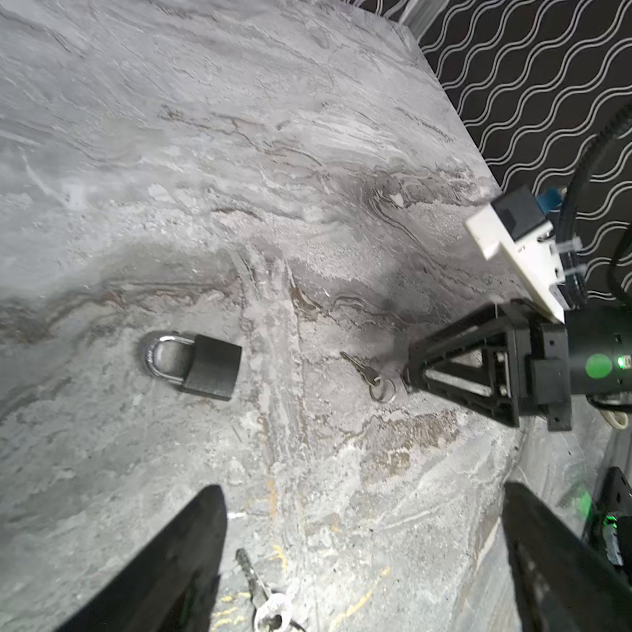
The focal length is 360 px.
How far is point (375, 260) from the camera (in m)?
0.35
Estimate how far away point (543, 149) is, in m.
0.61
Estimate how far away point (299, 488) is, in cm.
22.6
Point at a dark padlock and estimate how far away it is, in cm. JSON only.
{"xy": [210, 380], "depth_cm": 20.7}
